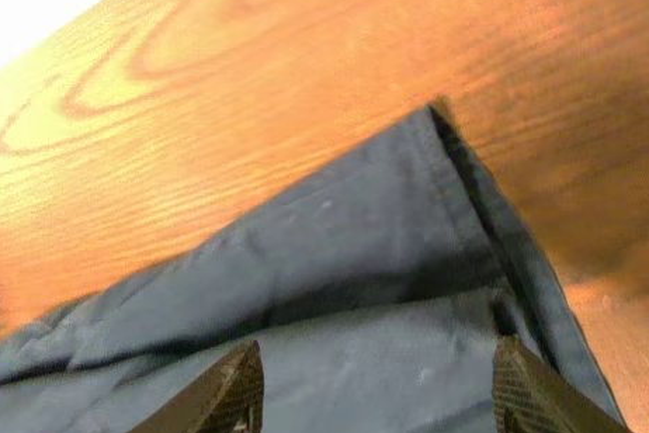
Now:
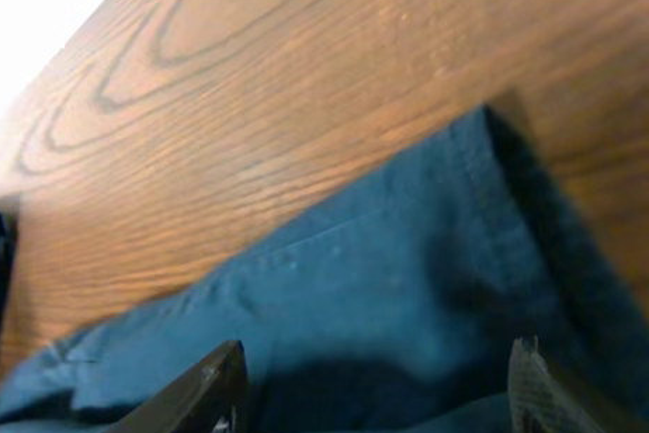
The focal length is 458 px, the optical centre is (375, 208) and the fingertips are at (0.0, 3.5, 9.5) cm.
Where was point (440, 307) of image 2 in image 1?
[403, 229]
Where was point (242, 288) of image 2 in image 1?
[250, 238]
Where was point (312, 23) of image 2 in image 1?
[292, 49]
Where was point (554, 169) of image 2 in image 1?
[469, 143]
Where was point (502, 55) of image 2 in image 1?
[435, 75]
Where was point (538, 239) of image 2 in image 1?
[464, 183]
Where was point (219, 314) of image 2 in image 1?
[231, 259]
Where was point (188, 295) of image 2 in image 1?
[198, 251]
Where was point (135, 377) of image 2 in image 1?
[145, 324]
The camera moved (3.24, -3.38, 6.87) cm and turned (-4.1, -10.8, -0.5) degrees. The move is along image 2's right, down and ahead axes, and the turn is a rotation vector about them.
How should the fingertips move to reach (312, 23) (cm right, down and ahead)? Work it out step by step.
In image 1: (292, 49)
Lens distortion: small
Without the rotation = (292, 49) rotated by (4.1, 10.8, 0.5) degrees = (380, 14)
Shift in x = 380 - 312 = 68 px
Pixels from centre = 380 - 375 = 5 px
Depth = (focal length × move right - pixels from centre × move ahead) / shift = (458 × 3.24 - 5 × 6.87) / 68 = (1483.92 - 34.35) / 68 = 1449.57 / 68 = 21.3 cm
Right of the camera = (x - centre x) × depth / focal length = (312 - 375) × 21.3 / 458 = -2.9 cm
Down from the camera = (y - centre y) × depth / focal length = (23 - 208) × 21.3 / 458 = -8.6 cm
From the fingertips = (right, down, depth) - fingertips = (-2.9, -8.6, 21.3) - (0.0, 3.5, 9.5) = (-2.9, -12.1, 11.8) cm
Is that point where the fingertips would close? no
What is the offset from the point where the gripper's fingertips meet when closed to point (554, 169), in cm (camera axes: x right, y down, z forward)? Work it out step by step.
In image 1: (469, 143)
Lens distortion: small
Without the rotation = (469, 143) rotated by (4.1, 10.8, 0.5) degrees = (567, 105)
Shift in y = 105 - 169 = -64 px
Pixels from centre = 105 - 208 = -103 px
Depth = (focal length × move down - pixels from centre × move ahead) / shift = (458 × (-3.38) - (-103) × 6.87) / (-64) = (-1548.04 - (-707.61)) / (-64) = -840.43 / (-64) = 13.1 cm
Right of the camera = (x - centre x) × depth / focal length = (554 - 375) × 13.1 / 458 = 5.1 cm
Down from the camera = (y - centre y) × depth / focal length = (169 - 208) × 13.1 / 458 = -1.1 cm
From the fingertips = (right, down, depth) - fingertips = (5.1, -1.1, 13.1) - (0.0, 3.5, 9.5) = (5.1, -4.6, 3.6) cm
Is that point where the fingertips would close? no
